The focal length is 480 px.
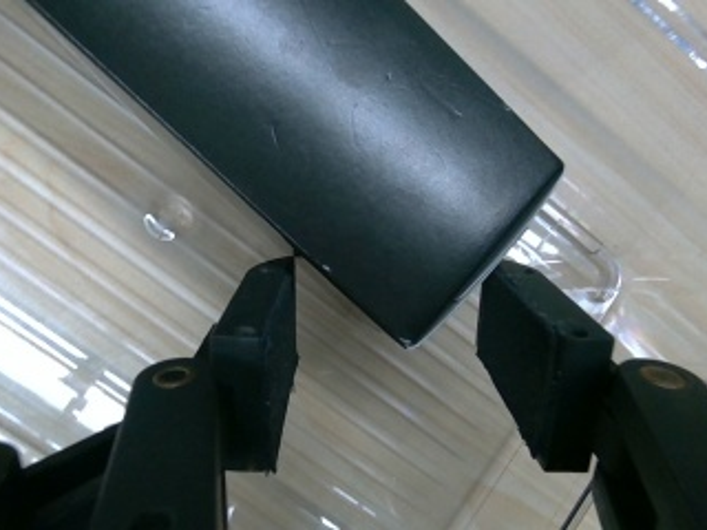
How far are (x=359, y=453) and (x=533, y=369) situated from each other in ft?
0.273

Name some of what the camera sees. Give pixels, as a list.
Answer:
- box (323, 122)

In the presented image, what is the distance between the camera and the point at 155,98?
0.334 feet

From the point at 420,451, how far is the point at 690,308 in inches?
4.22

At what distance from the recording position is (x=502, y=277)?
0.305 feet

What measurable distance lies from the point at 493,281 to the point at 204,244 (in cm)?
8.5

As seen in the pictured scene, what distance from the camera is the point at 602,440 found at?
72 mm

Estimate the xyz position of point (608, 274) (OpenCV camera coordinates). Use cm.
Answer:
(8.6, 0.3, 16.2)

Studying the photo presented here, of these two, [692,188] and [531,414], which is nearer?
[531,414]

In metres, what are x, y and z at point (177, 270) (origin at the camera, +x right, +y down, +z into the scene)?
(-0.051, 0.002, 0.138)

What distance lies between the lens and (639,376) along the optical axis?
0.224ft

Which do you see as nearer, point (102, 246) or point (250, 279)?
point (250, 279)

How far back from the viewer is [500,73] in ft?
0.517

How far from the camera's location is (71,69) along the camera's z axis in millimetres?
135

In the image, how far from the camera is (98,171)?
13.5 cm

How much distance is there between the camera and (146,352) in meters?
0.137

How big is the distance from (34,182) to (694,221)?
21.2cm

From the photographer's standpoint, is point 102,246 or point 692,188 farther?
point 692,188
